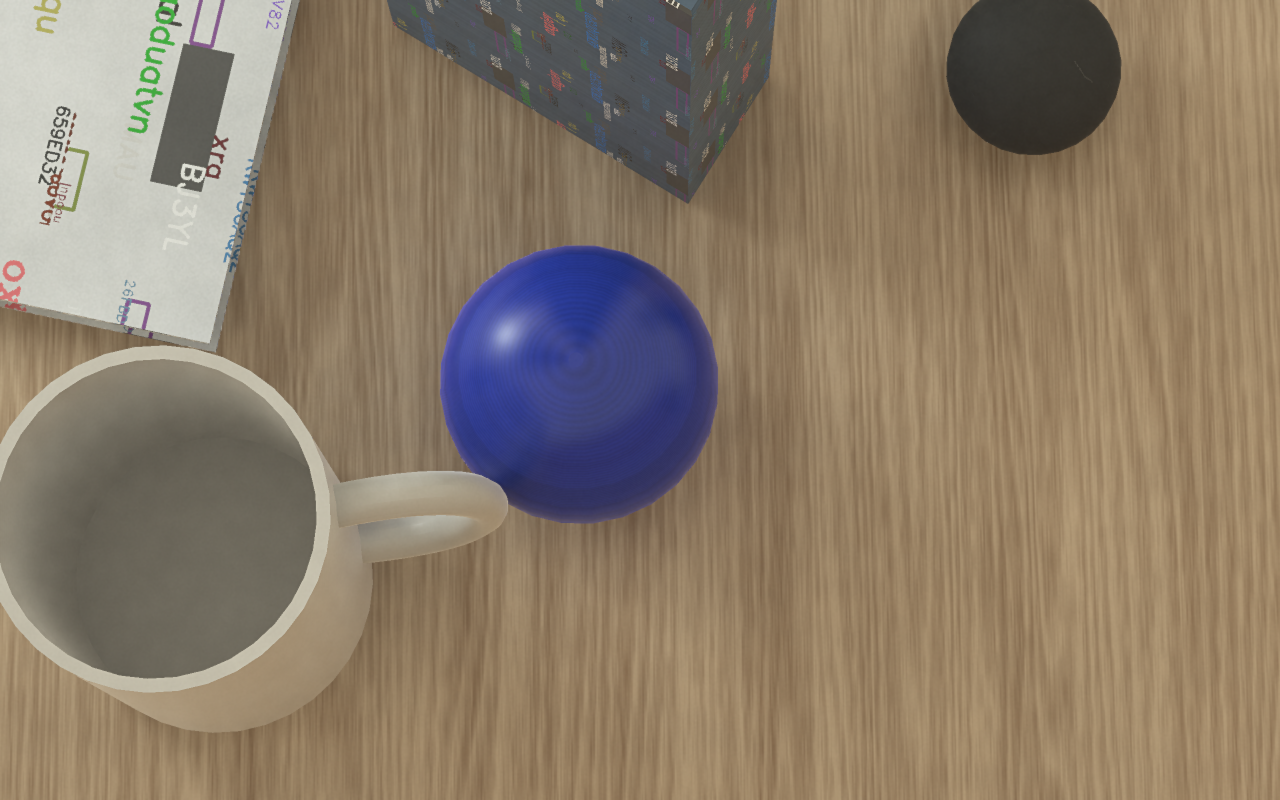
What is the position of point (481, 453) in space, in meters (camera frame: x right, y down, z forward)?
(-0.037, 0.013, 0.859)

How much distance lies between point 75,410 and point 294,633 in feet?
0.239

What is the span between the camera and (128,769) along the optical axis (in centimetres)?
89.6

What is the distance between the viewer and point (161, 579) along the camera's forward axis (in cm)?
90.0

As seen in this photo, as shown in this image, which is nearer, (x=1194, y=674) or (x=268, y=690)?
(x=268, y=690)

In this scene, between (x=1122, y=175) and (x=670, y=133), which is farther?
(x=1122, y=175)

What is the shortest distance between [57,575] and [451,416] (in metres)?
0.102

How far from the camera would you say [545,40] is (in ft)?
2.762

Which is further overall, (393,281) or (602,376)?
(393,281)

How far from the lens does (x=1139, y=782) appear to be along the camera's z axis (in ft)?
2.932

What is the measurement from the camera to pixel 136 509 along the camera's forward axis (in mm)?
903

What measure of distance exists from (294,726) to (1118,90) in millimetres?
260

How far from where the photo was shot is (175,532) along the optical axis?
2.958 ft

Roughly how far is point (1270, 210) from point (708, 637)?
0.581ft

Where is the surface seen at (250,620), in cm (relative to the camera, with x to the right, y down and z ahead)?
(-9.5, 5.4, 89.8)

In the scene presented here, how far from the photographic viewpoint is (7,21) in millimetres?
914

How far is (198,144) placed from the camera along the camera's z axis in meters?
0.908
